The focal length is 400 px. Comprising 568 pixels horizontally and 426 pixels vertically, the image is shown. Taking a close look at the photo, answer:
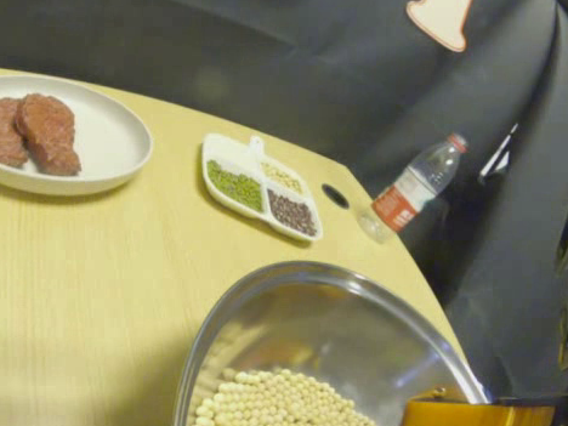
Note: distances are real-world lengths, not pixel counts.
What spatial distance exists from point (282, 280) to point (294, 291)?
0.016 m

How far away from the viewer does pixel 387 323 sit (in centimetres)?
27.7

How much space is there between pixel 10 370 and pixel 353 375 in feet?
0.779

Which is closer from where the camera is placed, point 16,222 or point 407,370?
point 16,222

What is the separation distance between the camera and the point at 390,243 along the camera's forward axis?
0.680m

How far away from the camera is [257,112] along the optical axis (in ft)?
2.278

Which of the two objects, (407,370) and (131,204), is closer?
(407,370)

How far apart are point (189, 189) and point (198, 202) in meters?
0.020

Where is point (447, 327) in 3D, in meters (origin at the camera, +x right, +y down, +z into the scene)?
(0.287, 0.186, 0.583)

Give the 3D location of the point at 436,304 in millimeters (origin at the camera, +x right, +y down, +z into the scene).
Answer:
(273, 153, 618)

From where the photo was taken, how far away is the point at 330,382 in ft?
0.863

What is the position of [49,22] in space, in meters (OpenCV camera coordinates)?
(-0.281, -0.325, 0.414)

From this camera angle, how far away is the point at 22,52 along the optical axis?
424mm

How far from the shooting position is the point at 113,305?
227mm

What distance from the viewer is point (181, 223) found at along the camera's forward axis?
13.50 inches

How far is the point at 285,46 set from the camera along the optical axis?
24.54 inches

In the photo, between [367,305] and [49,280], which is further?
[367,305]

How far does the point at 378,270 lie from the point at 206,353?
0.432 meters

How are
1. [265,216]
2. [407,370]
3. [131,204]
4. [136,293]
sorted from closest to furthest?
[136,293] → [407,370] → [131,204] → [265,216]

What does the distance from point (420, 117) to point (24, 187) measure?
2.808 feet

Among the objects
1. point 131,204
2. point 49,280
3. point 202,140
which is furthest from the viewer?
point 202,140

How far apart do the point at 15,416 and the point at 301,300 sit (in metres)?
0.183

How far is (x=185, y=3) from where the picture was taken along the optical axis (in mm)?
496
